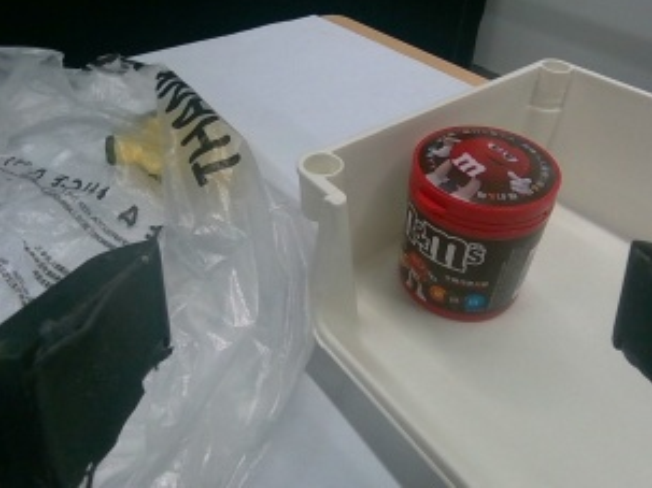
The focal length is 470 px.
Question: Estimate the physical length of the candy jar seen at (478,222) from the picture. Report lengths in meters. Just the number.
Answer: 0.092

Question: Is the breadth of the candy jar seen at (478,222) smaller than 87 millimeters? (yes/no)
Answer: yes

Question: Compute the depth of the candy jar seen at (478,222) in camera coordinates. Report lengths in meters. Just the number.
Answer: 0.189

